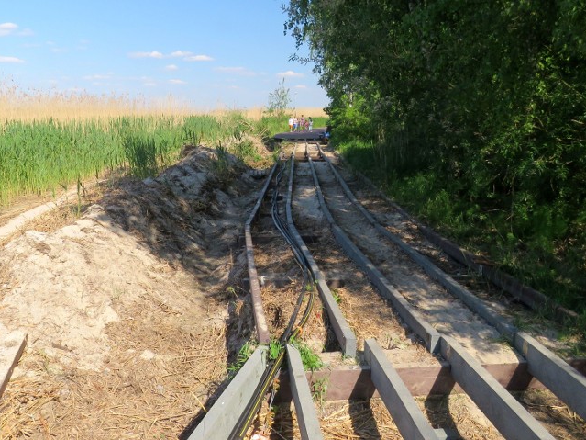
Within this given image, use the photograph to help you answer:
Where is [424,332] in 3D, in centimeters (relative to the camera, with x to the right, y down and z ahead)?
(120, 102, 491)

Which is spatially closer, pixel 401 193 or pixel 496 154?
pixel 496 154

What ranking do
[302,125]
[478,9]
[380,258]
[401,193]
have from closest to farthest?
[478,9]
[380,258]
[401,193]
[302,125]

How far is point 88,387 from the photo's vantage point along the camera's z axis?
417cm

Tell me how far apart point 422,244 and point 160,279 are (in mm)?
4332

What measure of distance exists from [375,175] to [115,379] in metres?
11.7

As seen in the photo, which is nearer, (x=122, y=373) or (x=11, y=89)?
(x=122, y=373)

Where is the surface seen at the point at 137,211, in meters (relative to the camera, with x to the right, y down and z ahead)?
(-2.37, -0.13, 8.04)

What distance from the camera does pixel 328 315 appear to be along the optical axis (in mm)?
5434

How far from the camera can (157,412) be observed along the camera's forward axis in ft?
13.4

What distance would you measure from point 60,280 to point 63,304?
33cm

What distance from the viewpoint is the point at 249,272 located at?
6527mm

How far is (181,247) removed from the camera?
827cm

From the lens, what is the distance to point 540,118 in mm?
8197

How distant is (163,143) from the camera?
14.4 m

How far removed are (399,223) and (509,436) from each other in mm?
6865

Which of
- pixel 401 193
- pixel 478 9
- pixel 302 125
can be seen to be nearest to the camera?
pixel 478 9

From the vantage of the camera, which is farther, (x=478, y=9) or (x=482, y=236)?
(x=482, y=236)

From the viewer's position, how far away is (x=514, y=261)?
7.04m

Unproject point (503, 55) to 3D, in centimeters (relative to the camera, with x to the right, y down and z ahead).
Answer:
(273, -213, 701)

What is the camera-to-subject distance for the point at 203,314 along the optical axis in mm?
6129

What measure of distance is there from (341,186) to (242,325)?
10.1m

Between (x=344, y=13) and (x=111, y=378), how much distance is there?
8045mm
